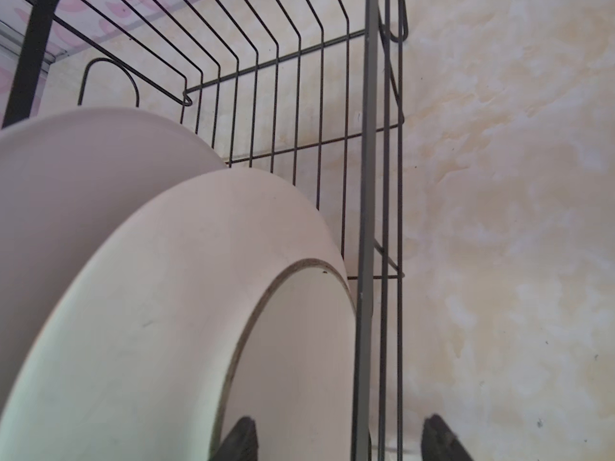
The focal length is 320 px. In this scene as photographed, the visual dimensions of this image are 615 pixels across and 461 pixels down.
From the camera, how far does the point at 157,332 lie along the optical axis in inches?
3.80

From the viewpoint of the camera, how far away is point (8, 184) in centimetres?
10.1

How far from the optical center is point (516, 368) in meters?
0.205

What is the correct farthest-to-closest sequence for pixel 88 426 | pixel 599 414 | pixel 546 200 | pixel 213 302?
pixel 546 200
pixel 599 414
pixel 213 302
pixel 88 426

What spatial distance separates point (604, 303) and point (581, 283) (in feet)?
0.054

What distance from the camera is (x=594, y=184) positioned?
0.209 m

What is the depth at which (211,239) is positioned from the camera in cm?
11.7

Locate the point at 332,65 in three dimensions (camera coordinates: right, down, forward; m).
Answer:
(0.027, -0.160, 0.348)

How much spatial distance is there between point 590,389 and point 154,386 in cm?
24.3

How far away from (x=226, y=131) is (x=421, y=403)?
0.338 m

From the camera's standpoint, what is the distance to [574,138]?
22.2cm

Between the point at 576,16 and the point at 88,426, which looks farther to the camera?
the point at 576,16

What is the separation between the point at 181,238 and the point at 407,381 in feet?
0.666

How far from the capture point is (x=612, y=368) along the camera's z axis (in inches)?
7.05

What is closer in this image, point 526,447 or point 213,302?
point 213,302

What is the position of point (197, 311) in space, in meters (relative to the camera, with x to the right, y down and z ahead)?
(-0.034, 0.025, 0.105)

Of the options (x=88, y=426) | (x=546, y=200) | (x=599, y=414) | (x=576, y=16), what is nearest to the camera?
(x=88, y=426)

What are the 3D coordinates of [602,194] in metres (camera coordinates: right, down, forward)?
(0.202, -0.023, 0.206)

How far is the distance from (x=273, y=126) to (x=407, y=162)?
152mm

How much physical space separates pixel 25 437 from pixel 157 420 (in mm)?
27

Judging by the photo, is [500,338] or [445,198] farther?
[445,198]

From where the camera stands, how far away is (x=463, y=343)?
225mm

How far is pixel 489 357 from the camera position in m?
0.215
